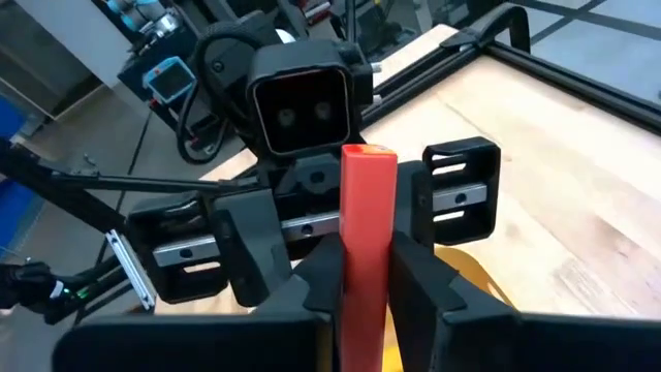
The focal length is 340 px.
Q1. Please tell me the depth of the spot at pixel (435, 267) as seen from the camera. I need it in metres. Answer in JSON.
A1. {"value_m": 0.078}

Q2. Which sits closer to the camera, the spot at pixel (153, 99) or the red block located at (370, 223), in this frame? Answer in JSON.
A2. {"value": "red block located at (370, 223)"}

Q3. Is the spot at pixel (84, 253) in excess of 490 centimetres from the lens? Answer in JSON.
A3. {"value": false}

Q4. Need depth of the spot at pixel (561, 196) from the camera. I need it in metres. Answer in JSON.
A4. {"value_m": 0.362}

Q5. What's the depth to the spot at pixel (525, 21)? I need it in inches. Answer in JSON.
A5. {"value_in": 21.9}

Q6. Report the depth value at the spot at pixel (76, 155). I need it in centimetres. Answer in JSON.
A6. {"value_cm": 395.9}

